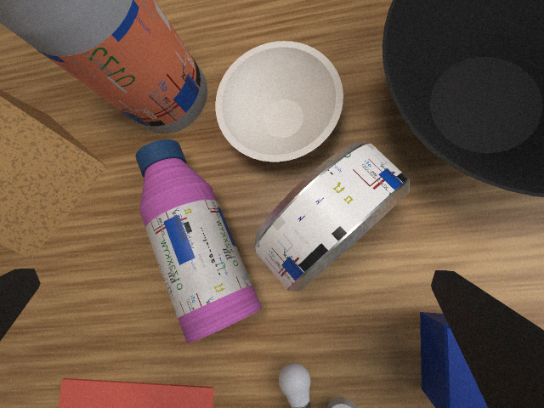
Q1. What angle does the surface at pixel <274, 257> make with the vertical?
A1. 36°

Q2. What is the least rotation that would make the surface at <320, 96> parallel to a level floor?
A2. 51°

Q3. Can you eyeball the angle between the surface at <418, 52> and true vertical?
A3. 34°

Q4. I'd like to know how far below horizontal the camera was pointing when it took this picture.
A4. 77°

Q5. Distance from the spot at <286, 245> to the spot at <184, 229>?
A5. 7 cm

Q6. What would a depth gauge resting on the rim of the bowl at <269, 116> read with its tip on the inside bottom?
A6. 3 cm

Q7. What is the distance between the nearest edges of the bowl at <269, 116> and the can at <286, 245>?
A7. 2 cm

